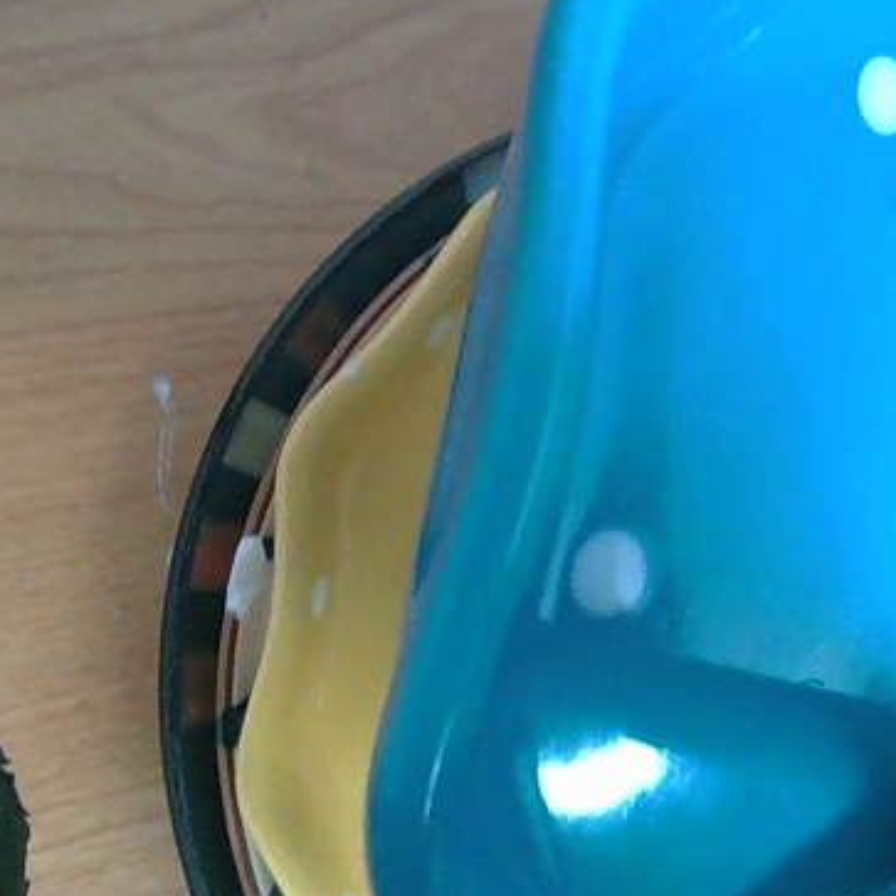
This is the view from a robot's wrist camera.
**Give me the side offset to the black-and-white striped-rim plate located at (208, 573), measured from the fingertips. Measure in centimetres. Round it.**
I'd say 4cm to the left.

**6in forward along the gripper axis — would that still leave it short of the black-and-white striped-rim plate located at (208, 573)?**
No

